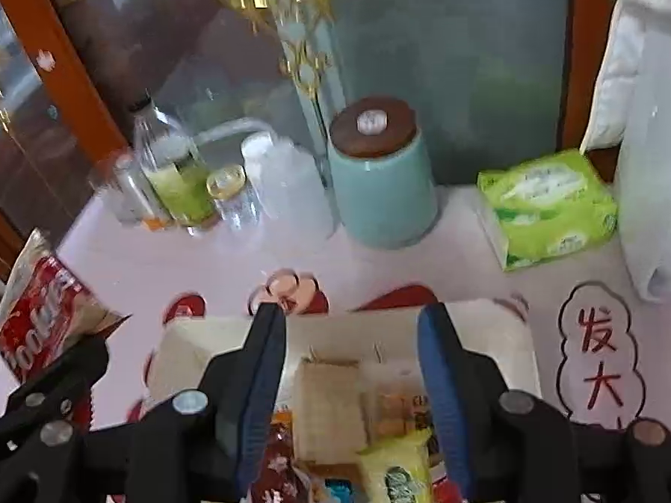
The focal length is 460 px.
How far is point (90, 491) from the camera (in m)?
0.06
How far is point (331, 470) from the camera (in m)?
0.31
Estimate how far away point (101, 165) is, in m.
0.61
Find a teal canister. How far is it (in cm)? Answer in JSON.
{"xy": [384, 189], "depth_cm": 45.1}
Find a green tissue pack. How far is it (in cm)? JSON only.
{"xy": [550, 205], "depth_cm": 42.0}
